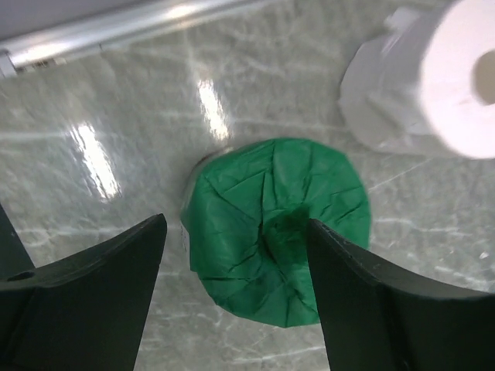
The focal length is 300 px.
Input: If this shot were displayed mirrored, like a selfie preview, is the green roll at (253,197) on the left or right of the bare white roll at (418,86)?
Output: Right
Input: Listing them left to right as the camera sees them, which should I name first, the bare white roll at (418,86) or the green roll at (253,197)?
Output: The green roll
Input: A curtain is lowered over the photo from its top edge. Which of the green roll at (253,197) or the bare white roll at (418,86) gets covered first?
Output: The bare white roll
